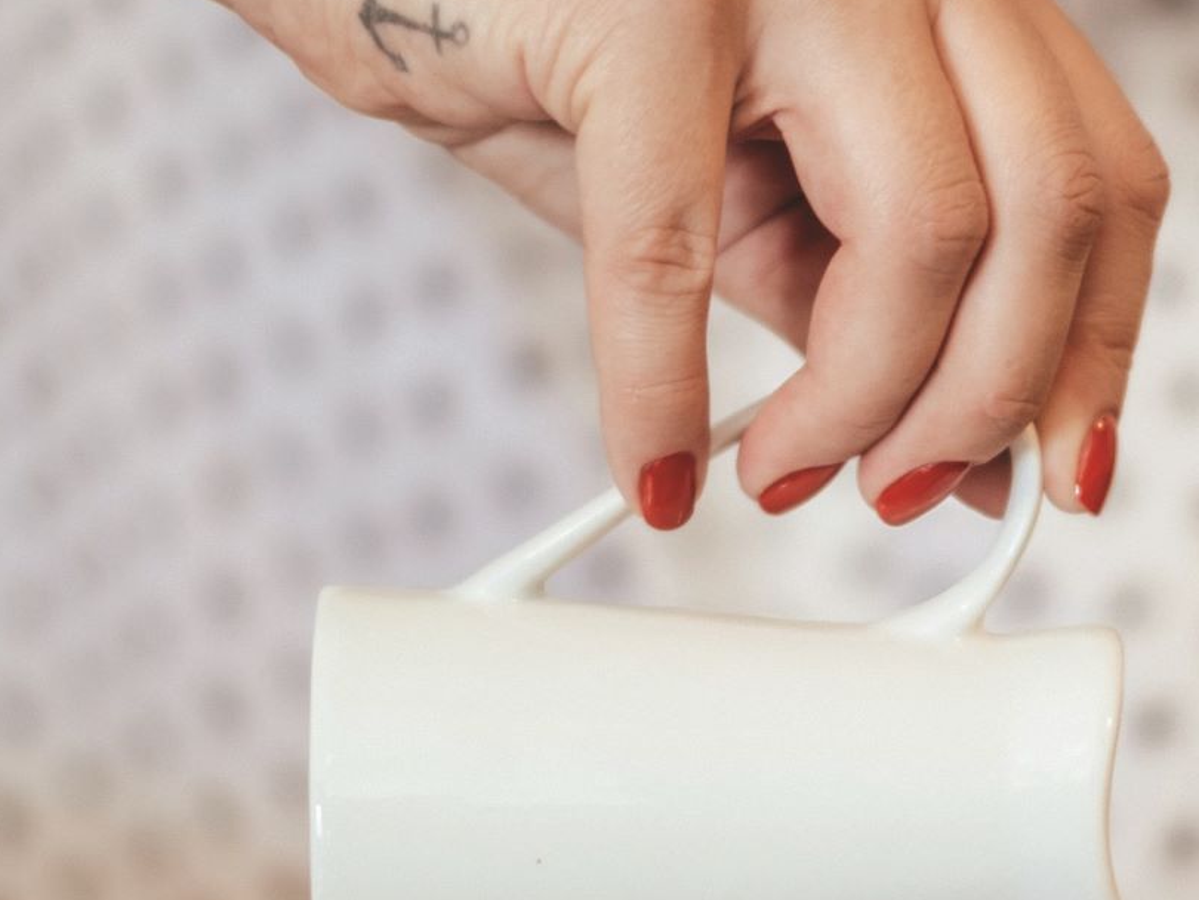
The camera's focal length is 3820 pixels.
From this vantage point, how far off is the white ceramic pitcher? Reply in plain English.
57.5 cm, roughly.

